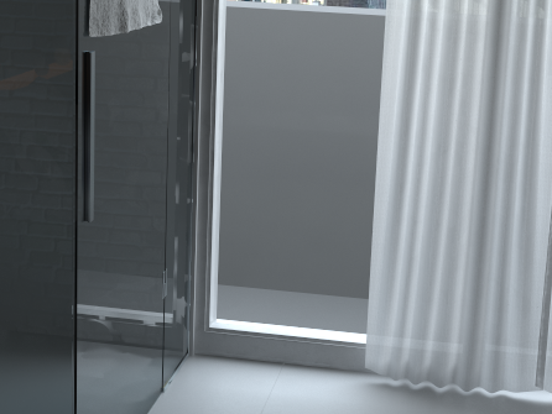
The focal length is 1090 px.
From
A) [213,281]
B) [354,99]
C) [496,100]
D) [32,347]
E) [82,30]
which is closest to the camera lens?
[82,30]

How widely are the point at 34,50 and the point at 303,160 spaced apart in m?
1.44

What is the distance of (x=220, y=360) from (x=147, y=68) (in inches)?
51.1

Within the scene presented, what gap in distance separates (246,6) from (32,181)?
4.39ft

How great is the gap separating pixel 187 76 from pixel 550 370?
163 cm

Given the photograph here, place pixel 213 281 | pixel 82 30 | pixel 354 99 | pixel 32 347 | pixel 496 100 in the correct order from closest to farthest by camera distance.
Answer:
pixel 82 30
pixel 32 347
pixel 496 100
pixel 354 99
pixel 213 281

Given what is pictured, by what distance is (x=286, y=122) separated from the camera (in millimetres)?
3922

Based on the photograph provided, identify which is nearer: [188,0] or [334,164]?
[188,0]

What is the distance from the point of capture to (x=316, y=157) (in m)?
3.93

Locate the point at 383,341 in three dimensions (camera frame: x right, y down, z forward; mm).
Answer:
(381, 478, 3914)

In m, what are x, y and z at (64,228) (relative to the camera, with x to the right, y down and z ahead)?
(-0.54, 0.05, 2.80)

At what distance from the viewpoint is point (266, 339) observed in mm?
4084

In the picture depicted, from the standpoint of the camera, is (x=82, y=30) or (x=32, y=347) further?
(x=32, y=347)

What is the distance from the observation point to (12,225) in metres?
2.83

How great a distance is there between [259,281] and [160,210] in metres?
0.66

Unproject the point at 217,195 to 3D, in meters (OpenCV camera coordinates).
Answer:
(-0.22, -0.04, 4.04)

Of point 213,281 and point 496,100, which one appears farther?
point 213,281

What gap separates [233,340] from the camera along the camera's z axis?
411 cm

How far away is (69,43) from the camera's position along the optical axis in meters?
2.68

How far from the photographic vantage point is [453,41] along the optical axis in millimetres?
3579

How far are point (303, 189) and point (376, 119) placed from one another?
0.37 metres

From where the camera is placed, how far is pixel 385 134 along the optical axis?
3.74m

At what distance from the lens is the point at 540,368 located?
3848mm
